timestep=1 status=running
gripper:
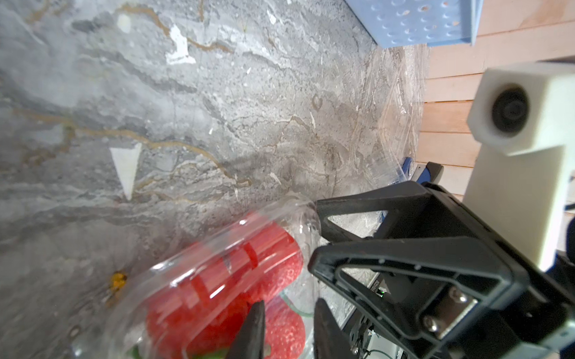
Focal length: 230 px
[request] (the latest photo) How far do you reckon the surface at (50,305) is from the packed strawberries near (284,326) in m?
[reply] 0.097m
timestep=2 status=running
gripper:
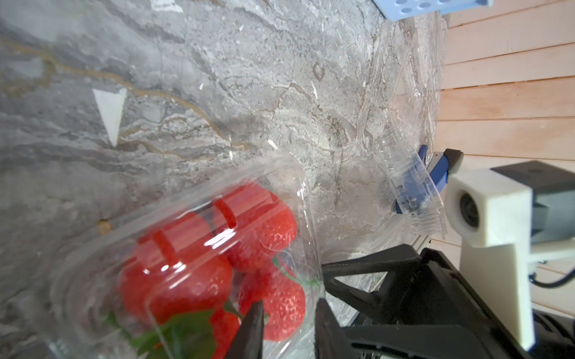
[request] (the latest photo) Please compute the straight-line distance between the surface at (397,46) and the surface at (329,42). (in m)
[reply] 0.142m
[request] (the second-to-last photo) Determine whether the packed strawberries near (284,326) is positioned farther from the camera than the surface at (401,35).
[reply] no
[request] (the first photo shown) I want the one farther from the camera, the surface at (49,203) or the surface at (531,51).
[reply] the surface at (531,51)
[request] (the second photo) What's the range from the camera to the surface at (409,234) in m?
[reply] 0.424m
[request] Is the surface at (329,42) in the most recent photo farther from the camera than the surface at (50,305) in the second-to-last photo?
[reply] yes
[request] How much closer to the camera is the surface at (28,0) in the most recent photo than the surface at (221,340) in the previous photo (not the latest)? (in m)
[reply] 0.025m
